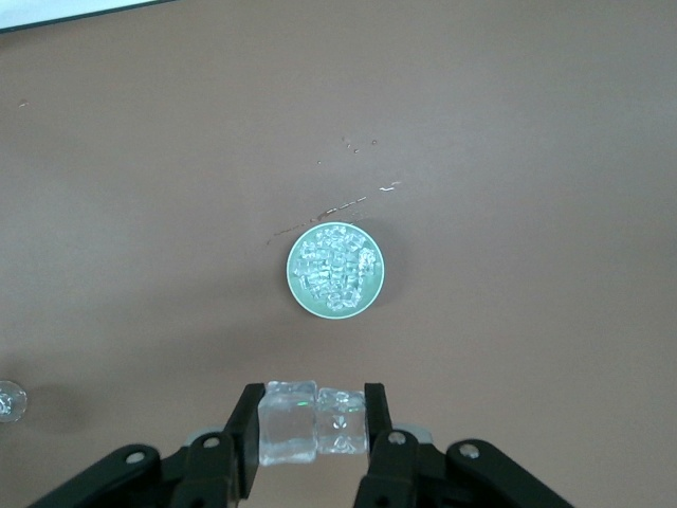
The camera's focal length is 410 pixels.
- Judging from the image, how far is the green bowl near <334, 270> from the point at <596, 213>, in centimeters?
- Just about 40.0 cm.
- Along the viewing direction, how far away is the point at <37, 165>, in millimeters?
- Somewhere near 603 mm.
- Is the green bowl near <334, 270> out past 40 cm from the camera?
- yes
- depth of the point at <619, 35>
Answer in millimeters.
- Somewhere near 581 mm.
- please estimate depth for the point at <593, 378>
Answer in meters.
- The camera is 0.634 m from the point at <593, 378>.
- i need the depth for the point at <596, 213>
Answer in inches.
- Approximately 23.9 in.
